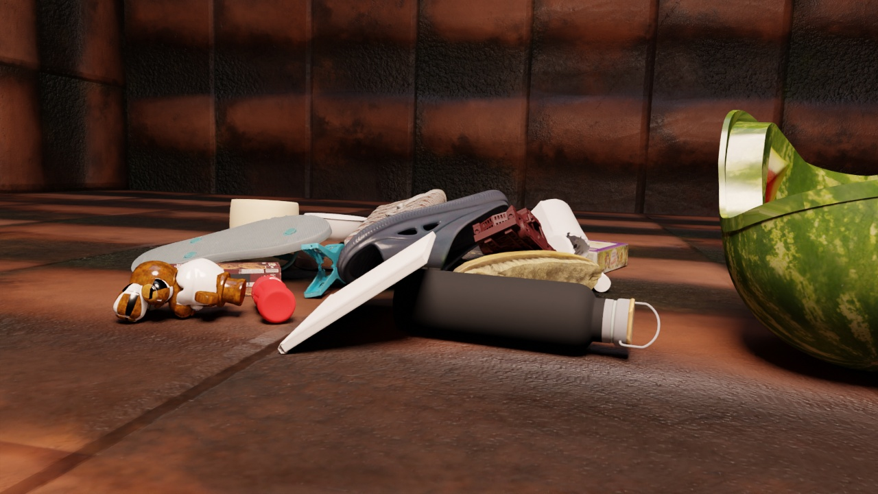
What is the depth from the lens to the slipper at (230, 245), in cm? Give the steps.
Edges: (133, 262), (330, 226)
Physical size across the view ≈ 27.0 cm
Size in pixels = √((330 - 133)² + (262 - 226)²) = 200 px
Focal length ≈ 630 px
Depth = focal length · physical size / size in pixels = 630 · 27.0 / 200 = 85.0 cm
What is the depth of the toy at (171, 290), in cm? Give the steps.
Edges: (114, 300), (246, 289)
Physical size across the view ≈ 13.1 cm
Size in pixels = √((246 - 114)² + (300 - 289)²) = 132 px
Depth = focal length · physical size / size in pixels = 630 · 13.1 / 132 = 62.5 cm
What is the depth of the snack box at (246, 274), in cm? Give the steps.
Edges: (219, 271), (281, 270)
Physical size across the view ≈ 7.3 cm
Size in pixels = √((281 - 219)² + (271 - 270)²) = 62 px
Depth = focal length · physical size / size in pixels = 630 · 7.3 / 62 = 74.2 cm
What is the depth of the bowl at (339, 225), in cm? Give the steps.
Edges: (304, 215), (366, 219)
Physical size across the view ≈ 10.2 cm
Size in pixels = √((366 - 304)² + (219 - 215)²) = 62 px
Depth = focal length · physical size / size in pixels = 630 · 10.2 / 62 = 103.6 cm
